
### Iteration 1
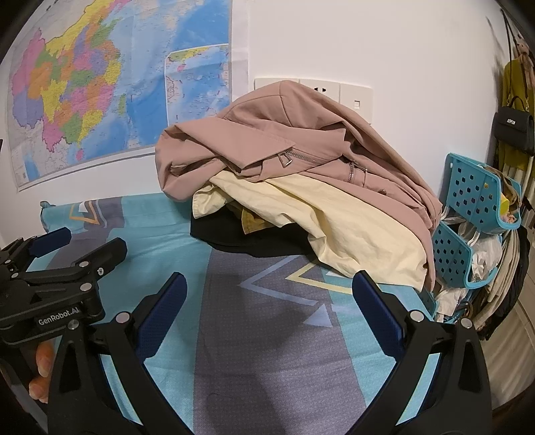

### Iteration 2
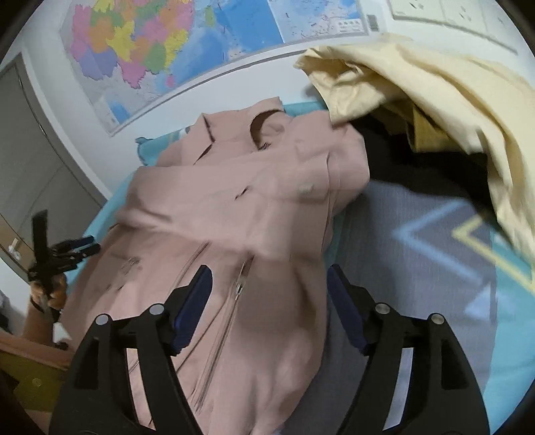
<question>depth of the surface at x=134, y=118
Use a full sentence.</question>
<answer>Judging by eye, the surface at x=134, y=118 is 19.2 in from the camera.</answer>
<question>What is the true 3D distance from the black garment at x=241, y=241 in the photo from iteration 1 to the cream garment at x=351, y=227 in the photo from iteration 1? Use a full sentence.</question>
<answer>In the real scene, the black garment at x=241, y=241 in the photo from iteration 1 and the cream garment at x=351, y=227 in the photo from iteration 1 are separated by 6.7 in, point to point.</answer>
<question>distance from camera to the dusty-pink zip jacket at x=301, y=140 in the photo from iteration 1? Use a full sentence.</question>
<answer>The dusty-pink zip jacket at x=301, y=140 in the photo from iteration 1 appears at a camera distance of 10.3 in.</answer>
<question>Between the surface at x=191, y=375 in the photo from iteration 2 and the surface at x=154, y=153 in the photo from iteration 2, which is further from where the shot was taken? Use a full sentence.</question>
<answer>Between the surface at x=154, y=153 in the photo from iteration 2 and the surface at x=191, y=375 in the photo from iteration 2, the object deeper in the scene is the surface at x=154, y=153 in the photo from iteration 2.</answer>
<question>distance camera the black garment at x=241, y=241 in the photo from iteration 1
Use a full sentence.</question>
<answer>Measured from the camera, the black garment at x=241, y=241 in the photo from iteration 1 is 12.8 in away.</answer>
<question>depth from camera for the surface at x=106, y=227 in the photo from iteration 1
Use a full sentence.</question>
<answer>The estimated depth of the surface at x=106, y=227 in the photo from iteration 1 from the camera is 15.4 in.</answer>
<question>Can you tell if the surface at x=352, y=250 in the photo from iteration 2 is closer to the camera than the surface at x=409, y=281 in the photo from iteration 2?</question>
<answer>nope</answer>
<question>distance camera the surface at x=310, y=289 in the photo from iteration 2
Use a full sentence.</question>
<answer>Seen from the camera, the surface at x=310, y=289 in the photo from iteration 2 lies at a depth of 5.7 in.</answer>
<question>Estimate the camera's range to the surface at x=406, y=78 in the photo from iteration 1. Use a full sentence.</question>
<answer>Measured from the camera, the surface at x=406, y=78 in the photo from iteration 1 is 12.6 in away.</answer>
